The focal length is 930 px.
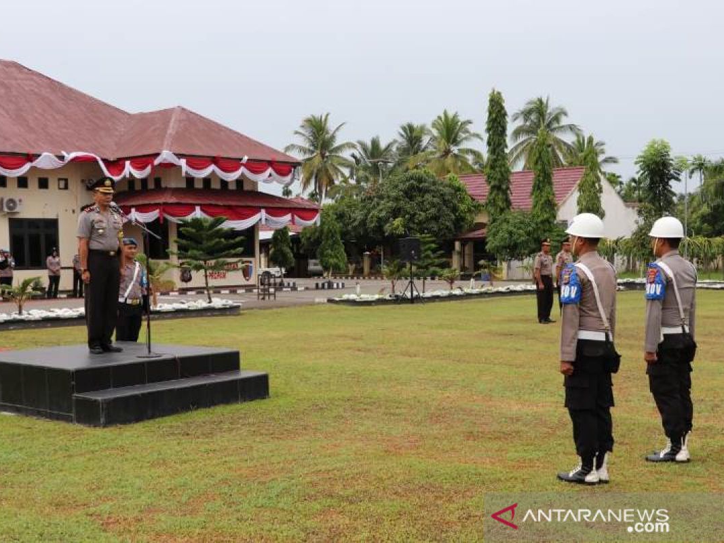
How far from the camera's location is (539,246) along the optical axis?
42009 millimetres

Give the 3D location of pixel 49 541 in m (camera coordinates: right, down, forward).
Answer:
(-1.58, 1.37, 4.69)

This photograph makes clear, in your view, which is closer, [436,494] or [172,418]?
[436,494]

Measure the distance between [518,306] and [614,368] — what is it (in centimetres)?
1837

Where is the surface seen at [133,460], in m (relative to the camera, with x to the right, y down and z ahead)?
(-1.59, 1.32, 6.46)

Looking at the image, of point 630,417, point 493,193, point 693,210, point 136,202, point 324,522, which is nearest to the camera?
point 324,522

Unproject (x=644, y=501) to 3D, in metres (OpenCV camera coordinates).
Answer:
(1.60, 1.30, 5.25)

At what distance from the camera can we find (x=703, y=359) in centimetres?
1219

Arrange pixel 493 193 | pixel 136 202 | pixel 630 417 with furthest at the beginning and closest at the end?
pixel 493 193, pixel 136 202, pixel 630 417

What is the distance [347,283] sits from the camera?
41874 millimetres

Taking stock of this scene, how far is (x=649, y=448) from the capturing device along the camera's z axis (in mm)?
6713

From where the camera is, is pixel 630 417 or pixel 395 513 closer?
pixel 395 513

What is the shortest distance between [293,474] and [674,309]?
285cm

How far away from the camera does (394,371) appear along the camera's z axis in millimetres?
11047

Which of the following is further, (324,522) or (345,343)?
(345,343)

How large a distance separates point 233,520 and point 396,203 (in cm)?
4130

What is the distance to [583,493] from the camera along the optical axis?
5.41m

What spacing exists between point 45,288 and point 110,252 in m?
23.4

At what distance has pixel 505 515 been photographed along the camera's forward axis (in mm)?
5001

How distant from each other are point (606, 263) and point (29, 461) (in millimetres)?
4163

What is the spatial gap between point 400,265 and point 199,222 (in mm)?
5861

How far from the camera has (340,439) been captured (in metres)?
7.08

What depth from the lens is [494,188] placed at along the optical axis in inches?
1742
